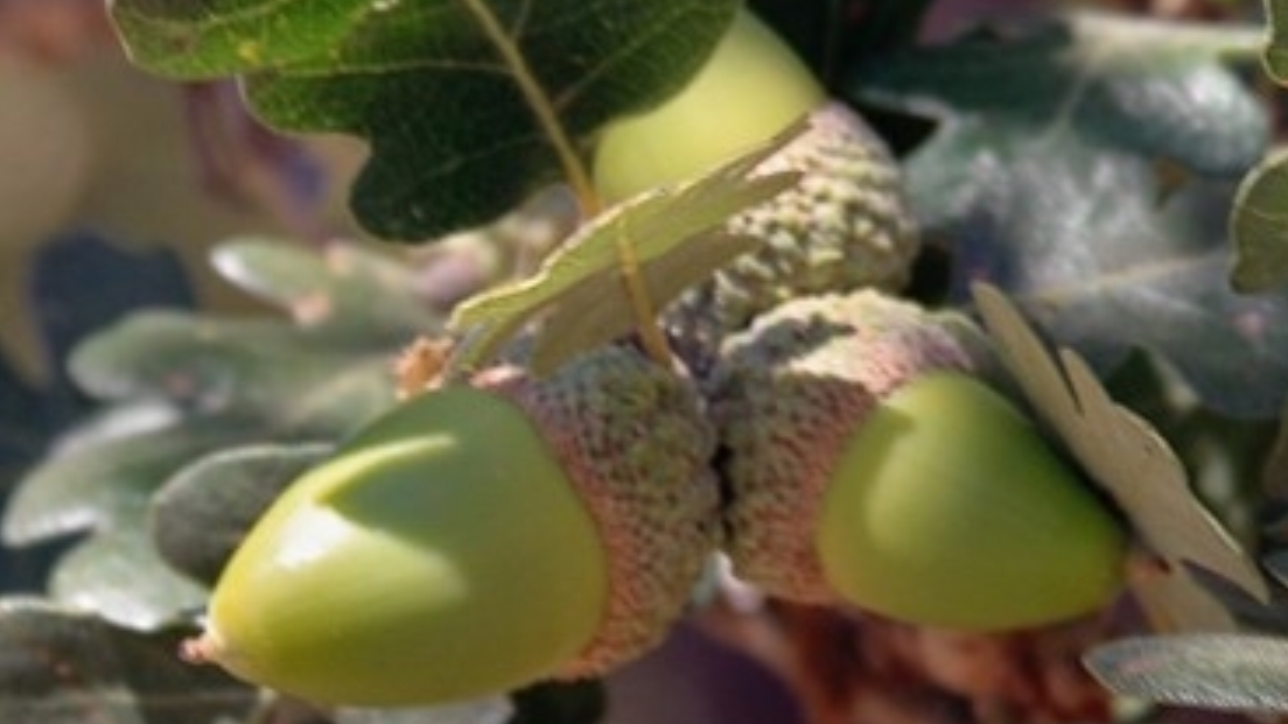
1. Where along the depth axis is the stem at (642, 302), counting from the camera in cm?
24.4
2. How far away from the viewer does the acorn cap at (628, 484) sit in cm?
24.1
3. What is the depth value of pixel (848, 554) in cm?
24.3
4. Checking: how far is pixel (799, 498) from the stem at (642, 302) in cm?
1.4
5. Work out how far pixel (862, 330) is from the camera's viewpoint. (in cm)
25.0
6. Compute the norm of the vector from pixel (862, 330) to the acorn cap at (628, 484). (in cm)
1.8
